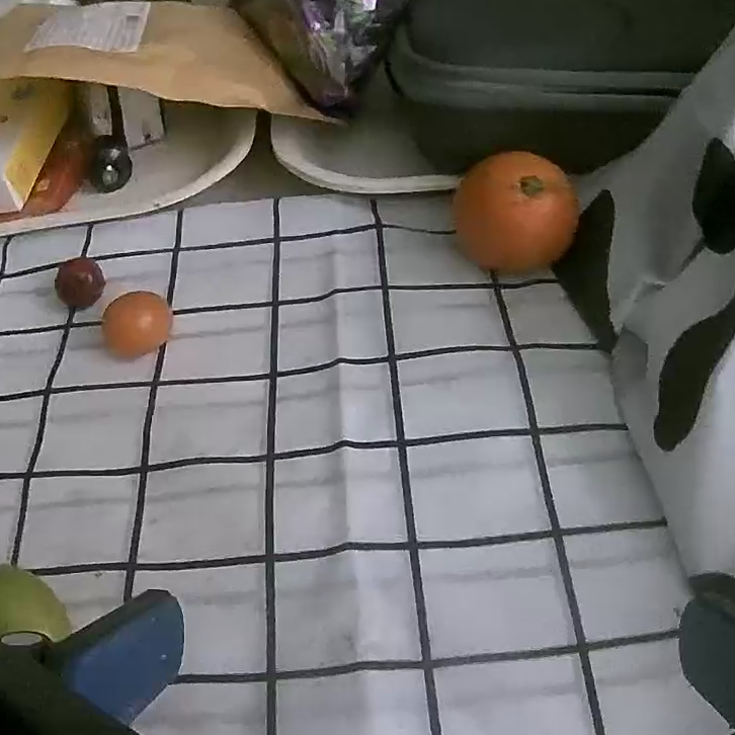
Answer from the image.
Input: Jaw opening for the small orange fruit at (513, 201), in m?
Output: I'd estimate 0.050 meters.
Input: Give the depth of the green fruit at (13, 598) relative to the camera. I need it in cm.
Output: About 19.3 centimeters.
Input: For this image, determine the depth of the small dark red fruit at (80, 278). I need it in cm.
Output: I'd say 29.1 centimeters.
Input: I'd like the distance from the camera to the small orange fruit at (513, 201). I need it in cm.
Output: That's 28.0 centimeters.
